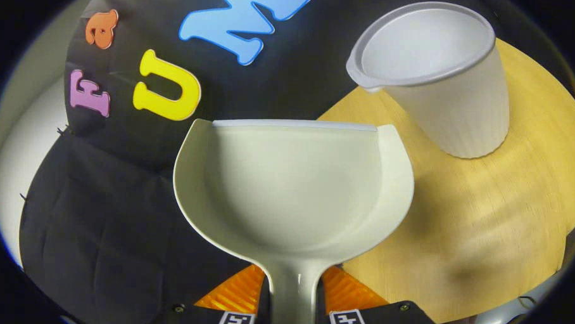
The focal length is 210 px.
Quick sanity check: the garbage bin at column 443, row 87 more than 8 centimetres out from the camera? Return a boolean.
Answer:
true
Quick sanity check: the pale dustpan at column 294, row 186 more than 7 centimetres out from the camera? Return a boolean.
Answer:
true
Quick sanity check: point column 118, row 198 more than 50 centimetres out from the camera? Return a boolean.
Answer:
true
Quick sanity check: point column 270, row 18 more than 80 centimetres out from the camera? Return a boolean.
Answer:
false
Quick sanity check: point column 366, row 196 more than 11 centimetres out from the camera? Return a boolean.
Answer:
true
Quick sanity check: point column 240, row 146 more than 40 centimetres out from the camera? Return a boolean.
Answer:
false
